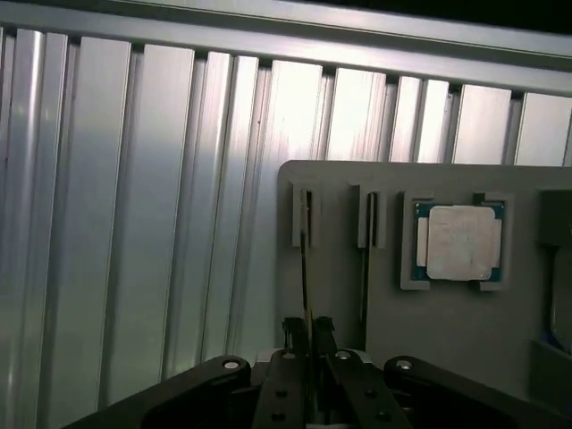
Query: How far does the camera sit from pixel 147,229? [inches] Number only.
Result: 8.8
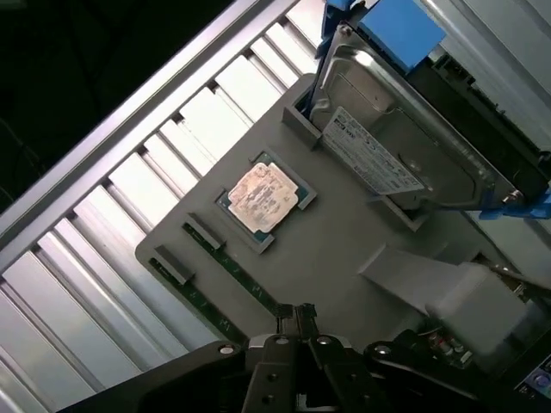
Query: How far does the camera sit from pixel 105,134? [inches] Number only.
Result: 10.8
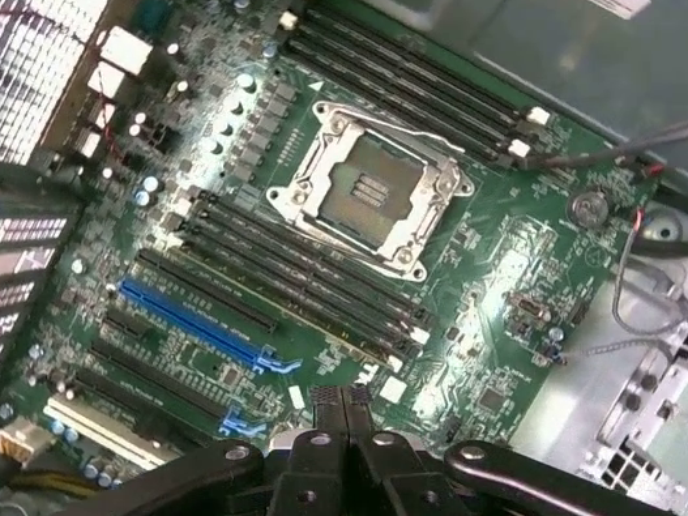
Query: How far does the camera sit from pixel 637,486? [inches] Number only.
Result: 11.7
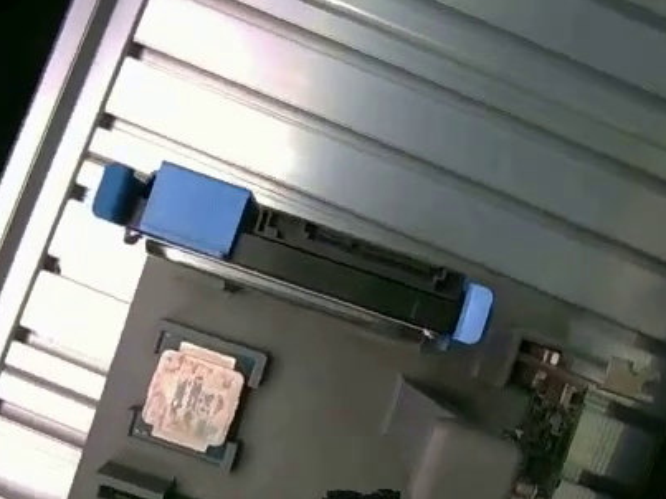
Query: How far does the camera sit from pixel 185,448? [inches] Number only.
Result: 12.3
